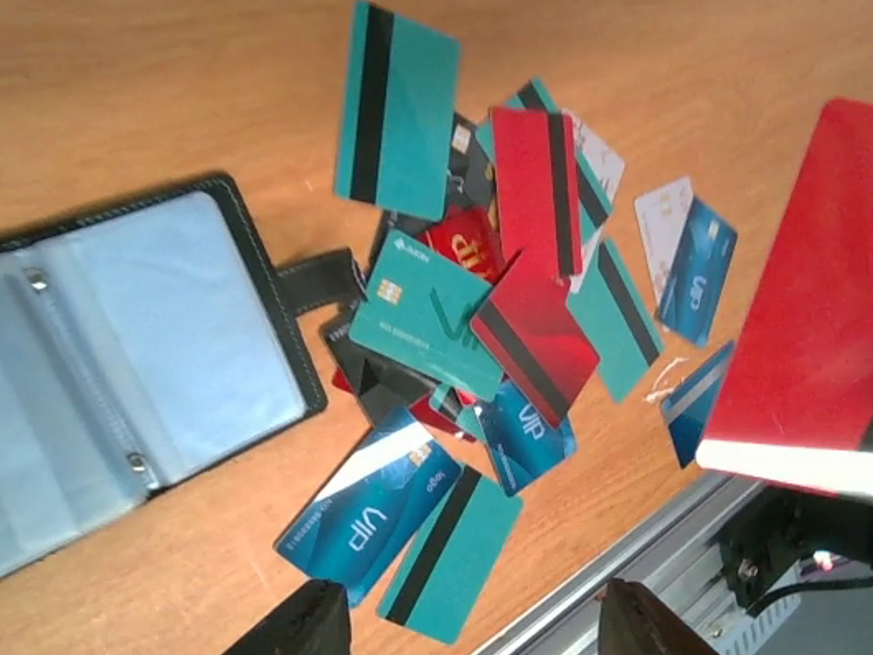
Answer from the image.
### After turning the image a quarter turn counterclockwise, would the red card at 532,139 sit below or above the blue card at 685,309?
(1) below
(2) above
1

### Trimming a strip off just one side edge, which side, left or right, would you crop to cut out the red card at 532,139 but keep the blue card at 685,309?
(1) right
(2) left
2

